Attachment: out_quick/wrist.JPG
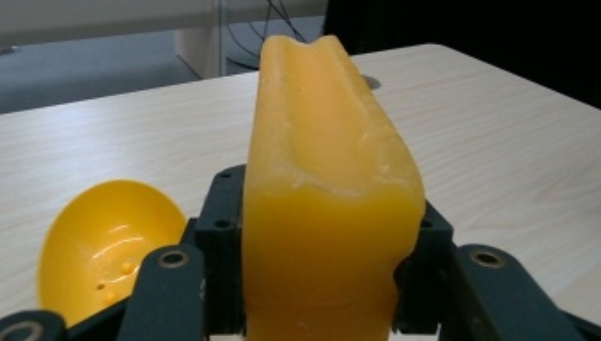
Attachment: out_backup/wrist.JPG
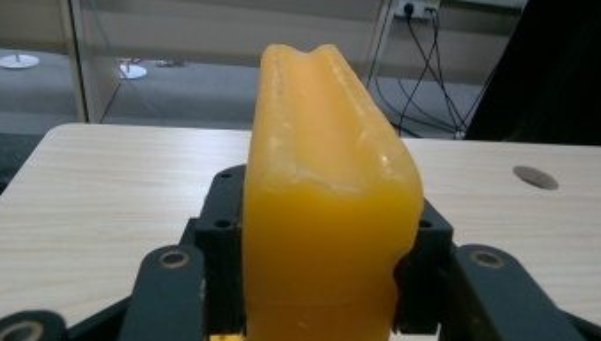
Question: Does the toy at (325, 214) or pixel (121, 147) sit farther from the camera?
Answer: pixel (121, 147)

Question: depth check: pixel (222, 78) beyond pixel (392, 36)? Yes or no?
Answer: yes

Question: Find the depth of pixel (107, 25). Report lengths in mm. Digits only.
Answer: 1308

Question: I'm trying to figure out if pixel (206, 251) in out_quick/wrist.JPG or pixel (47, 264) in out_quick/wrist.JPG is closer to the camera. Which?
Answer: pixel (206, 251) in out_quick/wrist.JPG

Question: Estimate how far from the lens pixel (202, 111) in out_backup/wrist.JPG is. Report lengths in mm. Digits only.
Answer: 1838

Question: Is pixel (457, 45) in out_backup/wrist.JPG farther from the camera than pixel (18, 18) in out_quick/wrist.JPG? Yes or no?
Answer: yes

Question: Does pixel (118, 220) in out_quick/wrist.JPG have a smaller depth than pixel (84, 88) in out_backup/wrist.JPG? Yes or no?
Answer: yes

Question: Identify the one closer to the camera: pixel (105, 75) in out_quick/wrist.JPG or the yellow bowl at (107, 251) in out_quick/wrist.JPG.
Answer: yellow bowl at (107, 251) in out_quick/wrist.JPG

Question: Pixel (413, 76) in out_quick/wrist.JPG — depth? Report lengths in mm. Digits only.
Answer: 581

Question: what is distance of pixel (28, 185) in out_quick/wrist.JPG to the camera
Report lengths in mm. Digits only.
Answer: 296

